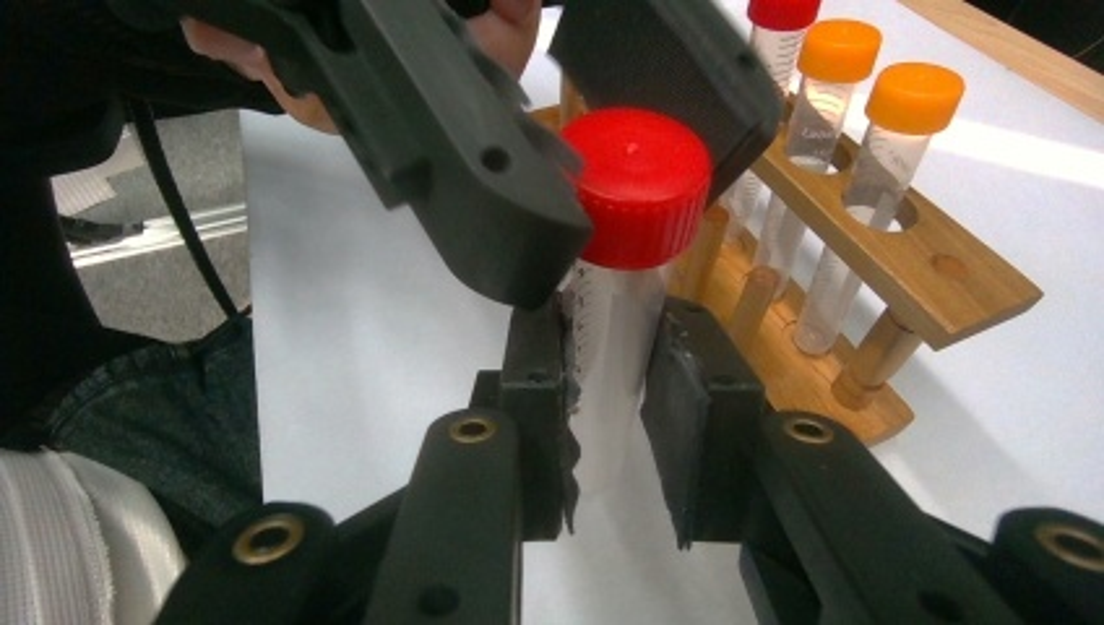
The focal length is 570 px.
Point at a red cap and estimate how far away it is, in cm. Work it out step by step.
Position in the image: (641, 183)
Endpoints: (580, 195), (709, 175)
Apparent span = sqrt((709 - 580)^2 + (195 - 175)^2) = 131 px
Real span ≈ 1.3 cm
Distance = focal length * real span / apparent span = 570 * 1.3 / 131 = 5.7 cm
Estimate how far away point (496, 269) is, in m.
0.074
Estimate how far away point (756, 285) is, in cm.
17.8
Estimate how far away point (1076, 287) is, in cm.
26.7
